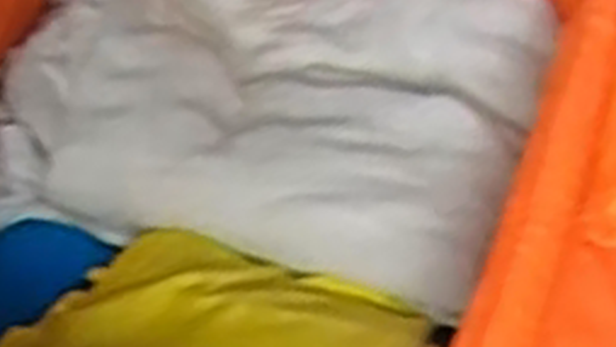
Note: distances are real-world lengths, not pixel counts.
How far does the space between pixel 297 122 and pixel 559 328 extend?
0.252 m

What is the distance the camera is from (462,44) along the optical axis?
943 millimetres

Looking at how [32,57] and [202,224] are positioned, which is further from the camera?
[32,57]

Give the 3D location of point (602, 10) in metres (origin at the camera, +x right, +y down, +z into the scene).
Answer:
(0.180, -0.099, 0.854)

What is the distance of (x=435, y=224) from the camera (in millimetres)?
807

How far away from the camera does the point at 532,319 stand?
0.663 meters

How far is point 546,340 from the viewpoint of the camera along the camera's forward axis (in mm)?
663

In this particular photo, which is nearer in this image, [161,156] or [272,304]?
[272,304]

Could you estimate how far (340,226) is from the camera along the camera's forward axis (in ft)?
2.655

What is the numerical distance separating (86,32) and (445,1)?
23.8 cm

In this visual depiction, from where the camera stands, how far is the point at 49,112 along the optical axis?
88.9cm

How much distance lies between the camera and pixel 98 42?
2.861 feet

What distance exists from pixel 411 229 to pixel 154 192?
158 mm

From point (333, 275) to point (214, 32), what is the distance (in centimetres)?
27.6

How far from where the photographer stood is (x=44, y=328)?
2.473 ft

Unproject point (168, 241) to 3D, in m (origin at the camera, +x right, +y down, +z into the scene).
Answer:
(-0.082, 0.040, 0.818)

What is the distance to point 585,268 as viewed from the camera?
0.710 metres

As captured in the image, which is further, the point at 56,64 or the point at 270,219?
the point at 56,64

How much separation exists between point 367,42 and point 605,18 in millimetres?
169

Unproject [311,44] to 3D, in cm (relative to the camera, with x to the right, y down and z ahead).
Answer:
(0.3, -8.8, 96.4)

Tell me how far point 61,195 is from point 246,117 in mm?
123
